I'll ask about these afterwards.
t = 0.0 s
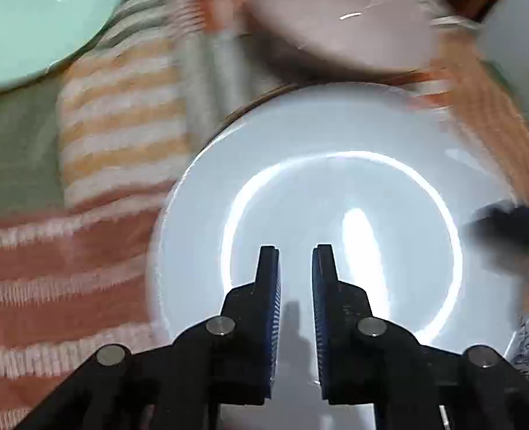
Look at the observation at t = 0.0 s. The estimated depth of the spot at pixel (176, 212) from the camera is 0.16 m.
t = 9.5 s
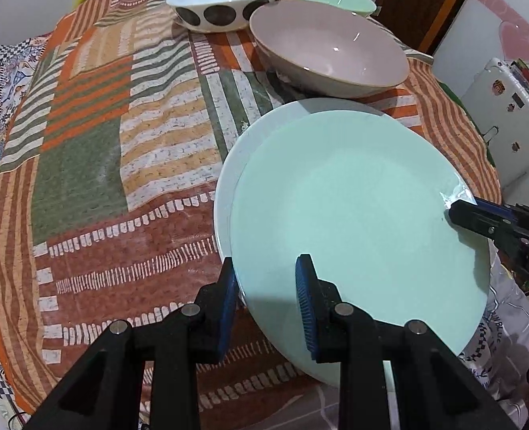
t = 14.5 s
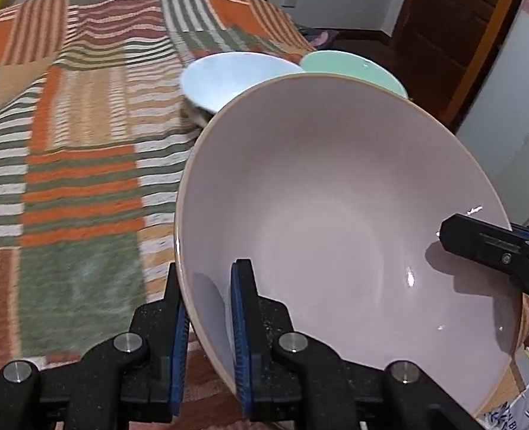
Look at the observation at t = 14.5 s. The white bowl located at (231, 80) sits 0.41 m from the camera.
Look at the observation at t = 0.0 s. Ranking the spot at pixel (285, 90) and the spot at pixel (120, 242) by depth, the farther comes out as the spot at pixel (285, 90).
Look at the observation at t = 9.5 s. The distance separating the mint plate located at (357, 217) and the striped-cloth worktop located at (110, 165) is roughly 0.19 m.
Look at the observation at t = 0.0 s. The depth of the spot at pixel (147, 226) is 0.19 m.
